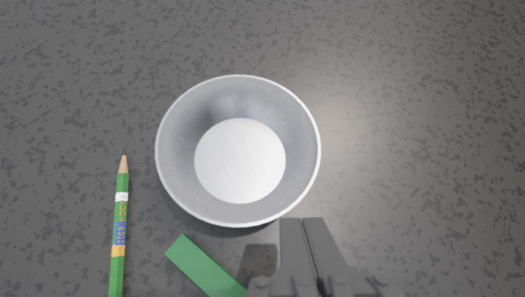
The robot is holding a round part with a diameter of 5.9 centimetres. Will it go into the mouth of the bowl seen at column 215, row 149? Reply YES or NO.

YES

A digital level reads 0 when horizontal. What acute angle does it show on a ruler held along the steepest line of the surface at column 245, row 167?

0 deg

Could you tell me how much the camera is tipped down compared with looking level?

67 deg

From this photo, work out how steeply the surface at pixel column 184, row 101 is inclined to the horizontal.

78 deg

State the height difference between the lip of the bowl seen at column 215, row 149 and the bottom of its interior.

3.5 centimetres

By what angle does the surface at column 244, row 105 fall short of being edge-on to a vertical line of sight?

39 deg

